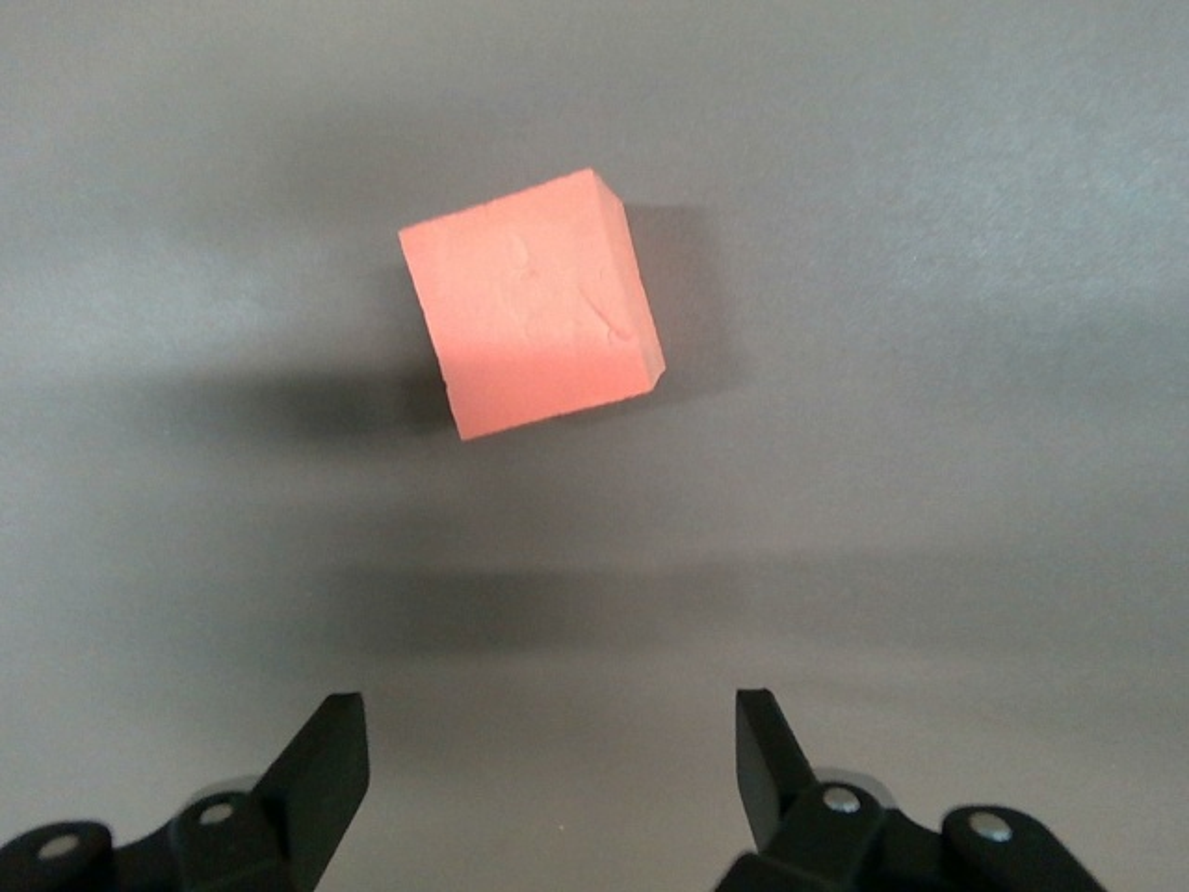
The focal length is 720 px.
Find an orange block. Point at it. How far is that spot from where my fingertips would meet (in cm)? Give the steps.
Where the fingertips would meet: at (551, 710), depth ≈ 16.4 cm
Orange block: at (526, 277), depth ≈ 19.6 cm
Ahead = object depth − fingertip depth = 19.6 − 16.4 = 3.2 cm
Right of the fingertips ≈ -0.9 cm
Down from the fingertips ≈ -10.6 cm
Total distance = √(ahead² + right² + down²) = √(3.2² + (-0.9)² + (-10.6)²) = 11.1 cm
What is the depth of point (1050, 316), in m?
0.24
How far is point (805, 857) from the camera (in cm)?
9.2
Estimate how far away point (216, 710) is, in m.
0.32
